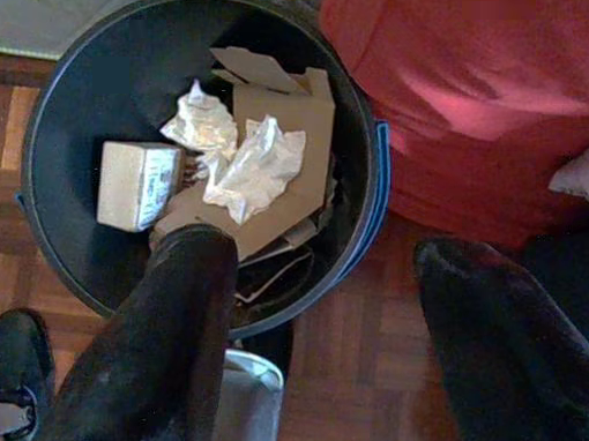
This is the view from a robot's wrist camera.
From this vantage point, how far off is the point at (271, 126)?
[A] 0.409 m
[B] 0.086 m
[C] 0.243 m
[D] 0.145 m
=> [A] 0.409 m
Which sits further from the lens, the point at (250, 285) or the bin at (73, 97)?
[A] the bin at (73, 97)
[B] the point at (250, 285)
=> [B] the point at (250, 285)
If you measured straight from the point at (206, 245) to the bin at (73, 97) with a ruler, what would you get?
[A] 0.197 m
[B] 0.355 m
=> [B] 0.355 m
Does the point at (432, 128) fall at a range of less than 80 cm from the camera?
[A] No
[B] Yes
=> [B] Yes
